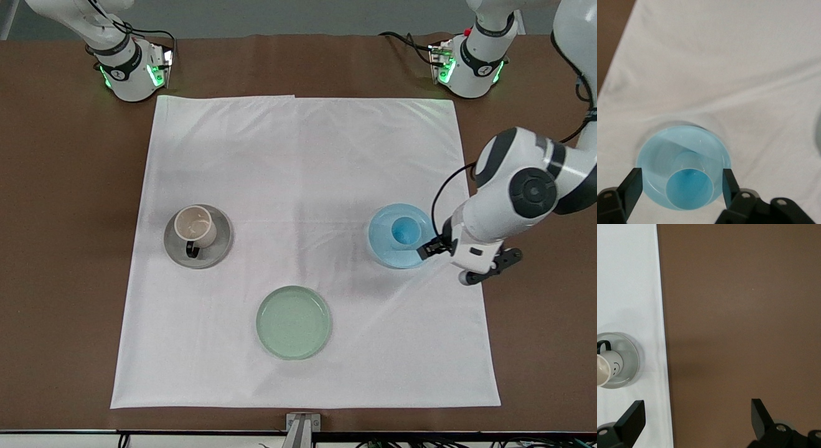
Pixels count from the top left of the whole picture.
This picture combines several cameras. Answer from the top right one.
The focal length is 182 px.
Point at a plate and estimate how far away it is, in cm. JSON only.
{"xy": [654, 154], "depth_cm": 35.2}
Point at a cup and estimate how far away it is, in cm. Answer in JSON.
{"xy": [689, 189], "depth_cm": 33.1}
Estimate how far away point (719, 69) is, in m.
0.322
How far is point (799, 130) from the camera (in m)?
0.355
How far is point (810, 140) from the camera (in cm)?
36.1
